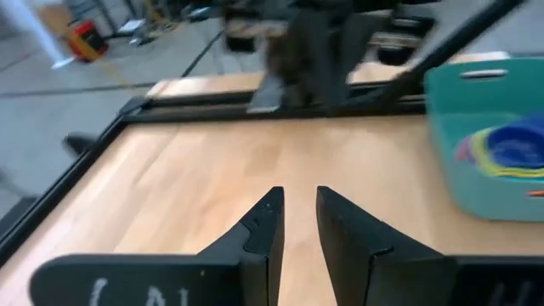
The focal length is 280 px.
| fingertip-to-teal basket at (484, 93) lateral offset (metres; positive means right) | +0.27 |
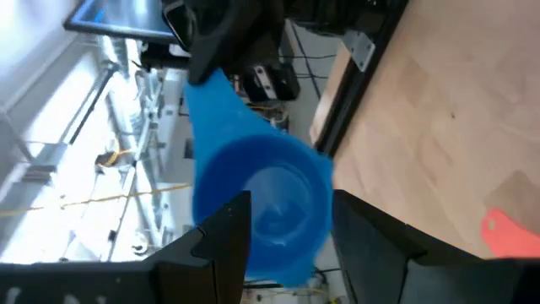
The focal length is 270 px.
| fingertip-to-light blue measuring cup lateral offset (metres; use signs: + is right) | -0.02 |
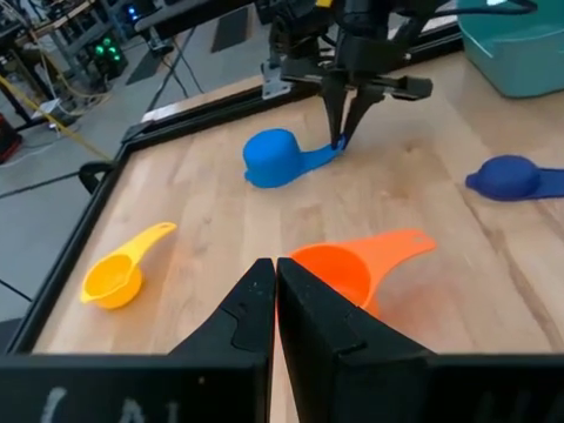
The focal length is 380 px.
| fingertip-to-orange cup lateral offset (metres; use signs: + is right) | +0.08 |
